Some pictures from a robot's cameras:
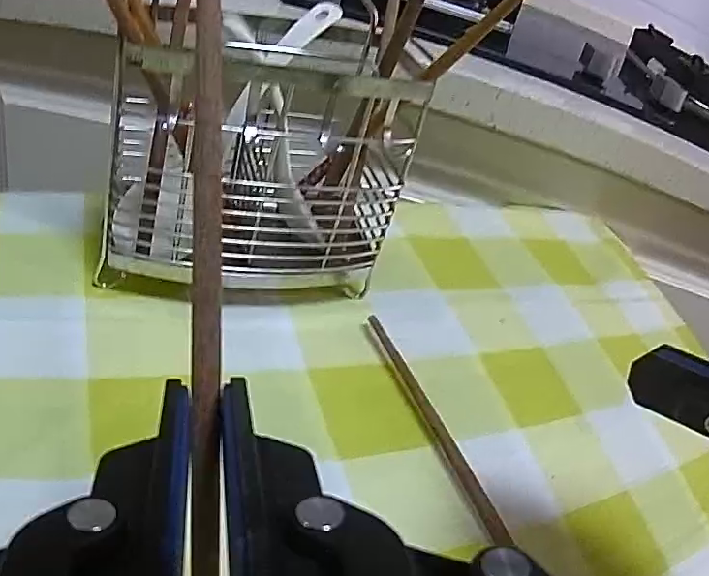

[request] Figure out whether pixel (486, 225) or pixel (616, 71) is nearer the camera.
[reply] pixel (486, 225)
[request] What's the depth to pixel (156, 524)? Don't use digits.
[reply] eight centimetres
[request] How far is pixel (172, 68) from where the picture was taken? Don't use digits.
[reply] twenty-three centimetres
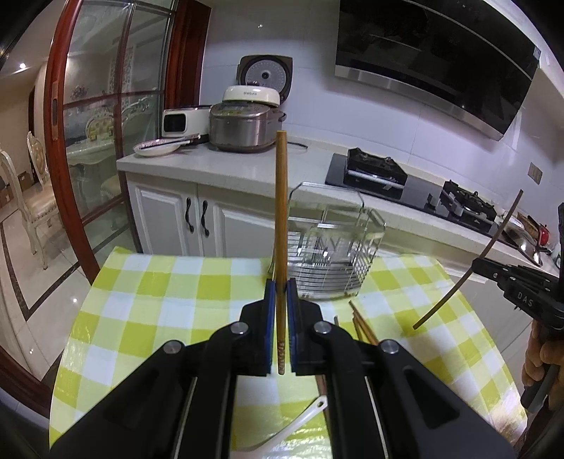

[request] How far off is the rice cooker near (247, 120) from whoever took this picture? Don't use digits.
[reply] sixty-six centimetres
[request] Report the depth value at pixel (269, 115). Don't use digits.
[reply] seventy centimetres
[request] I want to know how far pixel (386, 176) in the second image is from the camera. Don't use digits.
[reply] sixty-four centimetres
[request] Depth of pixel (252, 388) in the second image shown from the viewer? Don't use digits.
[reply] twenty-two centimetres
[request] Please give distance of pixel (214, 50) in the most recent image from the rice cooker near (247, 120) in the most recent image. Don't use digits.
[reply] sixty-eight centimetres
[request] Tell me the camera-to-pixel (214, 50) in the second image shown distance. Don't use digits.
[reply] eighty-three centimetres
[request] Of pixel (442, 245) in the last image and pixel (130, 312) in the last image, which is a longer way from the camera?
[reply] pixel (442, 245) in the last image
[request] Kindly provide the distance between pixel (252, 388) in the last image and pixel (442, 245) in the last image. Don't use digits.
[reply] fifty-seven centimetres
